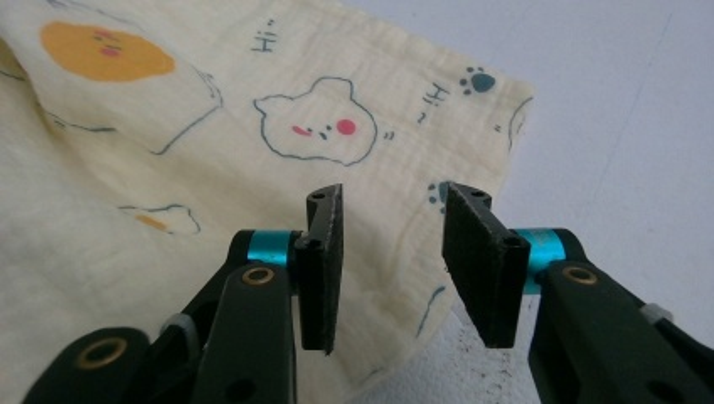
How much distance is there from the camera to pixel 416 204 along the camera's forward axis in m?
0.15

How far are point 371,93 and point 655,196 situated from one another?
5.32 inches

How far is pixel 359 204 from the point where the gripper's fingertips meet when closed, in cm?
3.4

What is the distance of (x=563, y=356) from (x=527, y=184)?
10.7cm

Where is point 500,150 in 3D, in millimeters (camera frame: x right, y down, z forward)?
(65, -23, 164)

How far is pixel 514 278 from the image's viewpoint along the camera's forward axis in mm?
72

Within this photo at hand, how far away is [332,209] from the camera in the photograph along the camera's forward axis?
0.09 meters

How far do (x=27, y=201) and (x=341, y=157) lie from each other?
10.3 centimetres

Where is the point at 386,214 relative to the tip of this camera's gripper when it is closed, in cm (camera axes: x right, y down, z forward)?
(0.3, -0.1, 3.2)

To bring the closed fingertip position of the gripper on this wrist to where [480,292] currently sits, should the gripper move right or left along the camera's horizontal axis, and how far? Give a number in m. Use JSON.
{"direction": "right", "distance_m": 0.018}

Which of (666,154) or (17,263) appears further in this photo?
(666,154)

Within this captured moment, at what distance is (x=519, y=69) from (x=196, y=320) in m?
0.19

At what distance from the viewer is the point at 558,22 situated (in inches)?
8.31

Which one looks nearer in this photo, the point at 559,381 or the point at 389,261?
the point at 559,381

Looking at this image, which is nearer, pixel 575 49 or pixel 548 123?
pixel 548 123

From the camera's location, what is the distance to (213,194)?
12.4 cm

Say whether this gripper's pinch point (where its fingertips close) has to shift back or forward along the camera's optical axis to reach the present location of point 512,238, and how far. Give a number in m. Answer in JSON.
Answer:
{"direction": "back", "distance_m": 0.039}

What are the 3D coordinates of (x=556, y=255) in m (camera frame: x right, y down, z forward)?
(0.041, 0.011, 0.075)

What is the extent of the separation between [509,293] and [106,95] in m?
0.15

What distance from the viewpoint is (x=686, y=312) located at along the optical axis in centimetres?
13.7

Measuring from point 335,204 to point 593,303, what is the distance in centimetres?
5.5

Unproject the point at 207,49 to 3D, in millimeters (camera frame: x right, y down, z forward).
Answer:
(-73, -75, 179)

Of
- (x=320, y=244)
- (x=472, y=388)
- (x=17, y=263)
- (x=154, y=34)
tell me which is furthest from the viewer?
(x=154, y=34)

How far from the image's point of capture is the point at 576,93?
0.18m

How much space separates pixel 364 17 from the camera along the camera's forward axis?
0.653ft

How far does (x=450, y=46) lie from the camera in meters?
0.19

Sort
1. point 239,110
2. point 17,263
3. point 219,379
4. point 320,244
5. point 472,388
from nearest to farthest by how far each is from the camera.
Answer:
point 219,379 → point 320,244 → point 17,263 → point 472,388 → point 239,110
